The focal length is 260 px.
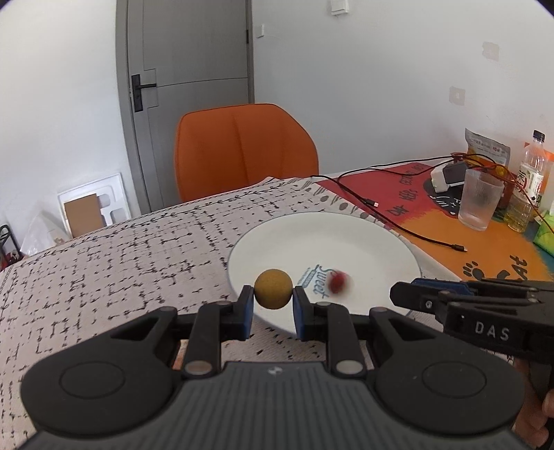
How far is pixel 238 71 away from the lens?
143.7cm

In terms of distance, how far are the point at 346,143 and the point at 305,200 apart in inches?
28.17

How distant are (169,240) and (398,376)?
35.4cm

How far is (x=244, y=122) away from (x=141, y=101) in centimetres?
93.1

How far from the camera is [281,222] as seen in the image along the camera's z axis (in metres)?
0.324

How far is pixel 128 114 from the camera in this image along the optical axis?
1.218m

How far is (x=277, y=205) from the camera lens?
0.434 metres

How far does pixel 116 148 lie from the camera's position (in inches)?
50.16

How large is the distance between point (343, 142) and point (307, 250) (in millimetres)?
876

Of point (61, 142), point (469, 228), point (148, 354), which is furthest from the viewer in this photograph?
point (61, 142)

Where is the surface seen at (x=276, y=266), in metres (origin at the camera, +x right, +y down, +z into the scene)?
(0.001, 0.039, 0.294)

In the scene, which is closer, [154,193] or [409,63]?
[409,63]

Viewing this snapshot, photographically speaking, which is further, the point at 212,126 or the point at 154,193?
the point at 154,193

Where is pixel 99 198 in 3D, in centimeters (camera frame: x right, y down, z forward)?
(-107.6, -20.4, 130.9)

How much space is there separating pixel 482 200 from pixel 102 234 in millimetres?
669

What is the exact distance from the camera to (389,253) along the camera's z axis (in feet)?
0.924

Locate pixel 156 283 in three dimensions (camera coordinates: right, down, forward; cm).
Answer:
(-13.9, 6.0, 27.7)

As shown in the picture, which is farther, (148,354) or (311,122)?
(311,122)

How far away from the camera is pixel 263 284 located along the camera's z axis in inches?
5.37

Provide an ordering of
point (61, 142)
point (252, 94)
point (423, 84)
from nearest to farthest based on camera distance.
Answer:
point (423, 84)
point (61, 142)
point (252, 94)

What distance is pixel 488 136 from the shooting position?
1.646 ft

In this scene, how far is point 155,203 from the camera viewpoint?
153.9cm

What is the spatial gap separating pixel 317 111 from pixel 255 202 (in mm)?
874
